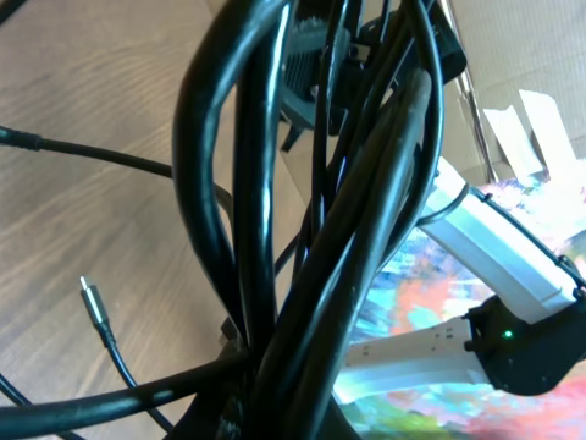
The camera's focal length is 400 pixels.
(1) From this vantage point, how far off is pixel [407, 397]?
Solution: approximately 141.7 cm
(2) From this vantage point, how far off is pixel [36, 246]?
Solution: approximately 39.1 cm
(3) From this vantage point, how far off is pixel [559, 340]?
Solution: approximately 37.8 cm
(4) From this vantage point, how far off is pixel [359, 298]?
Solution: approximately 7.5 cm
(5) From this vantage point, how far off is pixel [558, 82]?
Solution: approximately 78.1 cm
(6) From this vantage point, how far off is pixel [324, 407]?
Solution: approximately 6.3 cm
